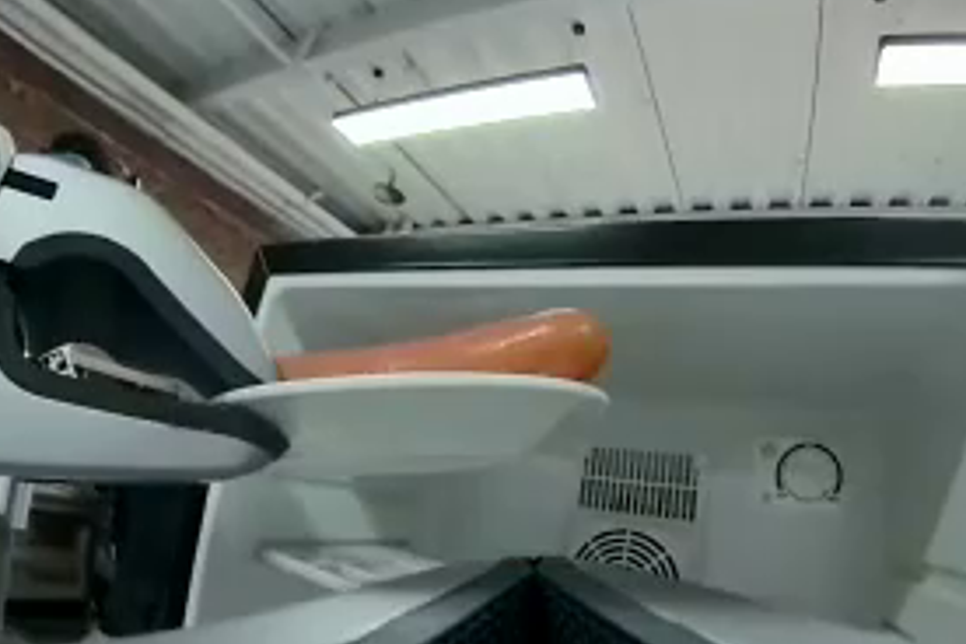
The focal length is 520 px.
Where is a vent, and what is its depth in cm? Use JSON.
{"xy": [649, 484], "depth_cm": 37.6}
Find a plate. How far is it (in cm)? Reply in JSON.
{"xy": [344, 428], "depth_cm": 14.3}
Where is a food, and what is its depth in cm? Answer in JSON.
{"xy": [554, 341], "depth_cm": 14.5}
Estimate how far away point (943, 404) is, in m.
0.216
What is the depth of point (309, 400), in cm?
13.5
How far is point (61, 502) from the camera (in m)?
1.405
